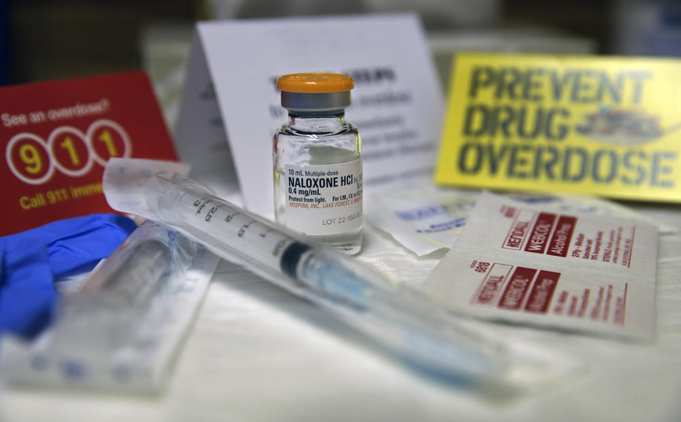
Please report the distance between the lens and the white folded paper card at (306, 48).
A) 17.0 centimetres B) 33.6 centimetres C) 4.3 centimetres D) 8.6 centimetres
B
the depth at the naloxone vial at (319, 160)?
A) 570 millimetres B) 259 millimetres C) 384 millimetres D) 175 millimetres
B
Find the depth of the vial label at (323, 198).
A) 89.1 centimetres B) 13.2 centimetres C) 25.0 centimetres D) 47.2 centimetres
C
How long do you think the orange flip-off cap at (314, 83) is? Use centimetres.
2.1 centimetres.
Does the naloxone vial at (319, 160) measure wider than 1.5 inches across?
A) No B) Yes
A
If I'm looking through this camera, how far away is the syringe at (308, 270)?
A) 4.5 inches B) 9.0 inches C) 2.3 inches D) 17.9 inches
B
